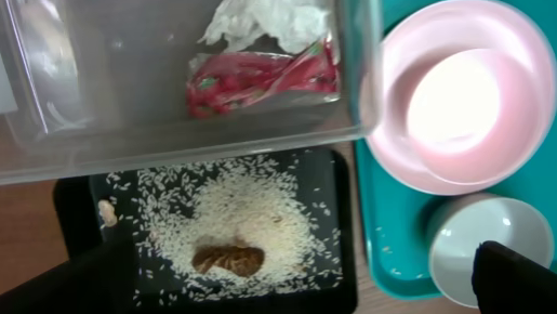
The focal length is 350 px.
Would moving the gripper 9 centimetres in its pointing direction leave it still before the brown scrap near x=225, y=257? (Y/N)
Y
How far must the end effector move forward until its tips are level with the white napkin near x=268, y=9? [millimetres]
228 millimetres
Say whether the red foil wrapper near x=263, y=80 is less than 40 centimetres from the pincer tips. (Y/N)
Y
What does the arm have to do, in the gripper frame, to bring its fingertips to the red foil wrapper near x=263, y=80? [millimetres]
39 millimetres left, 27 millimetres down, 230 millimetres forward
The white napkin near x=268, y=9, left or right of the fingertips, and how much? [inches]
1.2 inches left
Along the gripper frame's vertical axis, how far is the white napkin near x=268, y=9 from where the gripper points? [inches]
1.4 inches up
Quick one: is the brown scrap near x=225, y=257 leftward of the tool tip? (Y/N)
Y
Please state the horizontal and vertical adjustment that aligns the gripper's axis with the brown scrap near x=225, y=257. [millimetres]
83 millimetres left, 203 millimetres down
